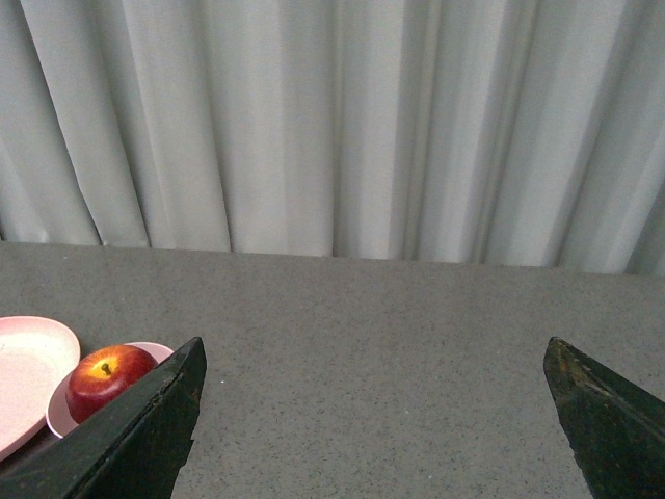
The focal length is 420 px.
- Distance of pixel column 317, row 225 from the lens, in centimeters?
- 68.9 cm
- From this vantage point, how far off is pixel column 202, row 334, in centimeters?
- 53.8 cm
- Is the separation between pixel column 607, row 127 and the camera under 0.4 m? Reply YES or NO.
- NO
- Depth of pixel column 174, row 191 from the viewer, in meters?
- 0.651 m
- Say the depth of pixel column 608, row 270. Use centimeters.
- 69.5 cm
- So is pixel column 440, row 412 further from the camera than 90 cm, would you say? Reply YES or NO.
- NO
